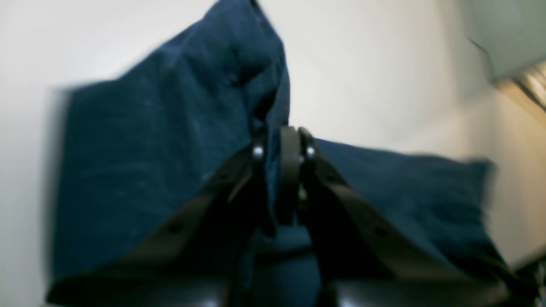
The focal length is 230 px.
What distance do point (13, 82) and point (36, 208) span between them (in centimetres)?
9.5

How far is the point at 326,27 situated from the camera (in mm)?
308

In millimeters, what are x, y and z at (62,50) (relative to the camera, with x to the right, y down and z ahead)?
(-173, -84, 182)

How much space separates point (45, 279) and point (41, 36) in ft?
0.60

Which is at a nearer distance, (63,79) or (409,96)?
(63,79)

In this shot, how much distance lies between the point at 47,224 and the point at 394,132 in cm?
35.1

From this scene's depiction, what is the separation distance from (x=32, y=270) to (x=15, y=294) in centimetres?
1.4

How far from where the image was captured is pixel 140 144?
184mm

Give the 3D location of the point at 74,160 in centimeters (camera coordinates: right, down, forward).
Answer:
(-14.7, 0.3, 16.6)

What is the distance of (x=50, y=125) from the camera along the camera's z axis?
167mm

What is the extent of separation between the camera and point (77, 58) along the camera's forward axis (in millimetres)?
185

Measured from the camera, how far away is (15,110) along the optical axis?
161 mm

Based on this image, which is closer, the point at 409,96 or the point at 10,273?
the point at 10,273

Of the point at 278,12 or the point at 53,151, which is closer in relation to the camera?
the point at 53,151

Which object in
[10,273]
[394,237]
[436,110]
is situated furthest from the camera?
[436,110]

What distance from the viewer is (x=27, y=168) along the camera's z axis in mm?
157

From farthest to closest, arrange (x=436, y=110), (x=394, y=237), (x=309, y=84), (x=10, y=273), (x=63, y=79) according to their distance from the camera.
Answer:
(x=436, y=110), (x=309, y=84), (x=63, y=79), (x=10, y=273), (x=394, y=237)

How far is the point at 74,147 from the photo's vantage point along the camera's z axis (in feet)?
0.55

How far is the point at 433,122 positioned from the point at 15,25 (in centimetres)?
47.8

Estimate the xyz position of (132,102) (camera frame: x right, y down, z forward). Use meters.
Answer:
(-0.119, -0.044, 0.188)

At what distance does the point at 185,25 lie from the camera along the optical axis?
0.755ft

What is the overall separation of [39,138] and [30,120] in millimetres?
15

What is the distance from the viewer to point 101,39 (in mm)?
196
